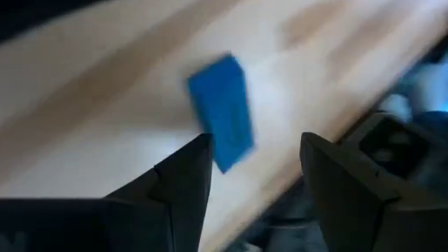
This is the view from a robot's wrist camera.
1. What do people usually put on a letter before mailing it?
A postage stamp
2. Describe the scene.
A blurry close-up shows a small blue block-like object on a pale wooden surface. Two dark gripper fingers reach in from the bottom of the view. Dark, cluttered, out-of-focus things are visible beyond the surface on the right.
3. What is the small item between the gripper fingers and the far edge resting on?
A light wooden surface
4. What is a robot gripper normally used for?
Grasping and moving objects
5. Does a 1 cm opening suffice to grasp the small blue eraser seen at (221, 111) across its width?
no
6. How far off is the small blue eraser seen at (221, 111) from whoever took this picture in centimeters? No need to be exact. Tell me briefly.
About 11 cm from the camera.
